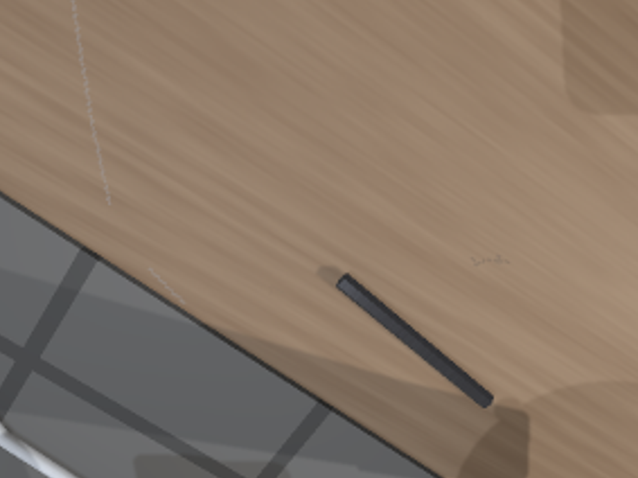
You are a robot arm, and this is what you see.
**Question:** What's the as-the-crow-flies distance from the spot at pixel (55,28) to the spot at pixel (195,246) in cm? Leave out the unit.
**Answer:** 4.4

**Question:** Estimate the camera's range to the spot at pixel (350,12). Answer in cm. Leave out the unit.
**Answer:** 11.4

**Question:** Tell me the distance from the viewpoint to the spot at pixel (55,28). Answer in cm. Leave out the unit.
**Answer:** 12.0

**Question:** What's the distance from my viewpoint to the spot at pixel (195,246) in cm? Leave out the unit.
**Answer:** 12.7

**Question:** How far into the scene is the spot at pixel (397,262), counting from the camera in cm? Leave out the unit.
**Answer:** 12.3

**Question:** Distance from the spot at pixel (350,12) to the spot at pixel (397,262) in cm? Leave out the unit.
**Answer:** 4.6

